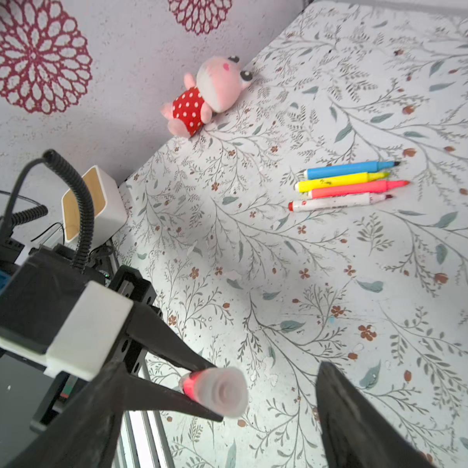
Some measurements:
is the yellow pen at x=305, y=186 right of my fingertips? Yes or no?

Yes

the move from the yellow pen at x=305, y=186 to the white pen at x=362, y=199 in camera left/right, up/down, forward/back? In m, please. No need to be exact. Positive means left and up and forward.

-0.06, -0.02, -0.05

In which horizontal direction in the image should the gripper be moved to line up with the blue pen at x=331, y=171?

right

